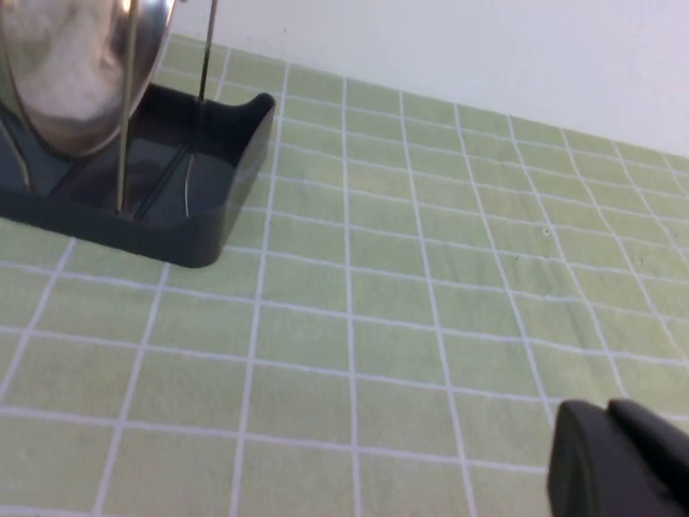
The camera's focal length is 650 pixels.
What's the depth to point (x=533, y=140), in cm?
It's about 55.1 centimetres away.
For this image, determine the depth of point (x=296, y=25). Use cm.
The depth is 52.9 centimetres.
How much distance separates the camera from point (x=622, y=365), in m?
Looks like 0.370 metres.
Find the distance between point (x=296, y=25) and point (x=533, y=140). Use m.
Around 0.217 metres, point to point.
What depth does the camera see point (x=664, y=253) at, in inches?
I'd estimate 18.5 inches.
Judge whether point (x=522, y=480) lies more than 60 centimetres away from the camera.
no
